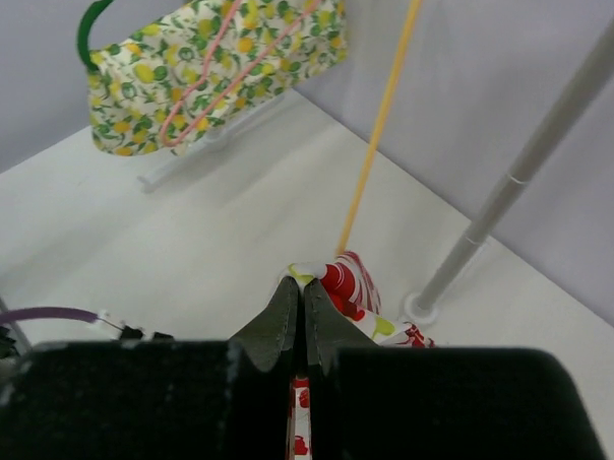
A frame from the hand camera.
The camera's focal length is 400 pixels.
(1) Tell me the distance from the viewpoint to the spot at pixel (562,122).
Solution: About 290 millimetres.
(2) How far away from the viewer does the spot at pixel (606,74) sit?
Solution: I'd say 255 millimetres.
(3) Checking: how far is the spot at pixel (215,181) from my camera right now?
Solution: Depth: 775 millimetres.
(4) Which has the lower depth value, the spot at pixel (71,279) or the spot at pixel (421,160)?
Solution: The spot at pixel (71,279).
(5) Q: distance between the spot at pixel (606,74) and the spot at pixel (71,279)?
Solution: About 739 millimetres apart.
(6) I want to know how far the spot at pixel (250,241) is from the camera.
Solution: Close to 711 millimetres.
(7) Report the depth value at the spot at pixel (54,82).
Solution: Approximately 791 millimetres.
